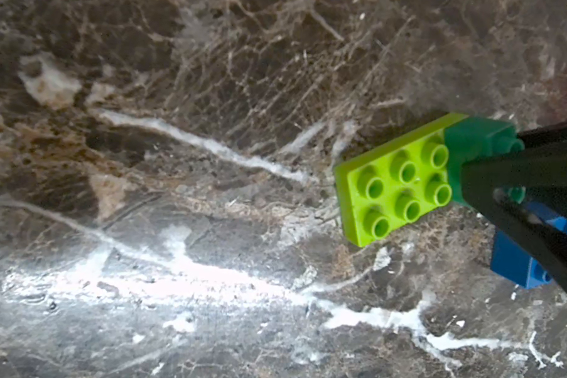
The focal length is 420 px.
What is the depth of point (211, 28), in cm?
13.8
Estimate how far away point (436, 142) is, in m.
0.17
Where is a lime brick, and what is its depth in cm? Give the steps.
Location: (390, 184)
Opposite edges: (390, 141), (423, 213)
Size in pixels = √((423 - 390)² + (213 - 141)²) = 79 px
Actual size ≈ 3.3 cm
Distance = focal length · actual size / size in pixels = 420 · 3.3 / 79 = 17.5 cm
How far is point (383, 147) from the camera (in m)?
0.17
